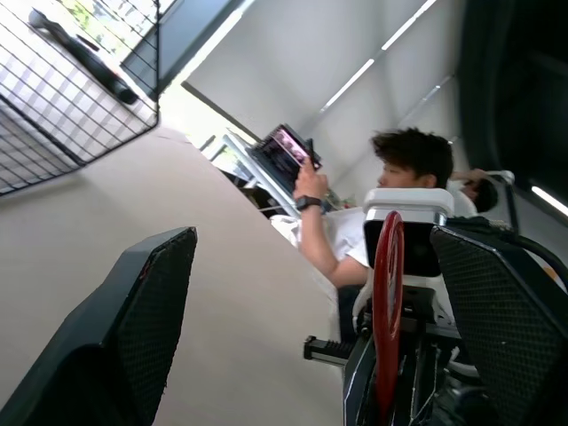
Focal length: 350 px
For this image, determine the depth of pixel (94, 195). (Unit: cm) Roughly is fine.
28 cm

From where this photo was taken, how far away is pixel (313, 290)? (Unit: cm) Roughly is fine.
59 cm

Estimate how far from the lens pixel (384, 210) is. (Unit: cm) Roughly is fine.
19 cm

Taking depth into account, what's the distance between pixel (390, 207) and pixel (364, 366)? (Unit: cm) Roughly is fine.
8 cm

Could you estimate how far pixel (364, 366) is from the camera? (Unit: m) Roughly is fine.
0.15 m

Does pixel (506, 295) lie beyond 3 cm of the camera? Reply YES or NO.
YES

